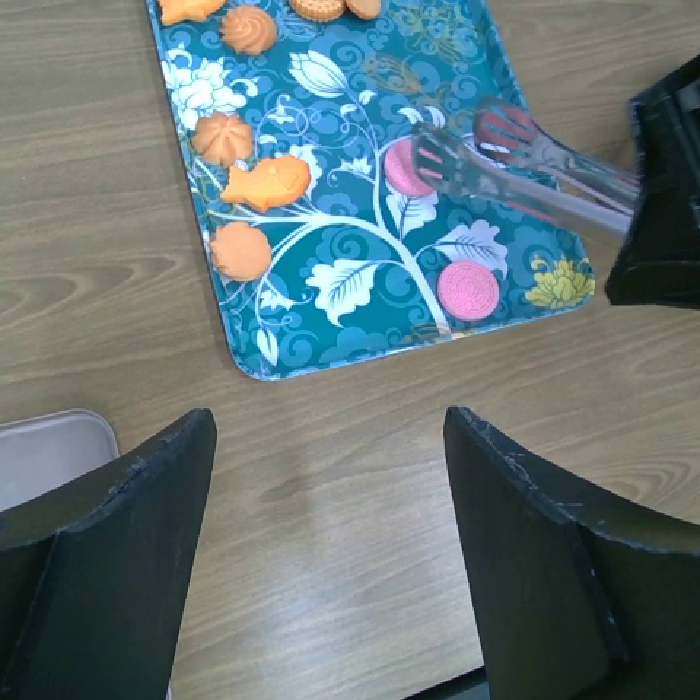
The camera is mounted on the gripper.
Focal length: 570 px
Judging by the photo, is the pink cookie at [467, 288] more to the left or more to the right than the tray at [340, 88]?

right

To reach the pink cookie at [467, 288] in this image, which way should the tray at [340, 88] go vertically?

down

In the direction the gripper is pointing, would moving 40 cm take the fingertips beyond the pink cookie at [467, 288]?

yes

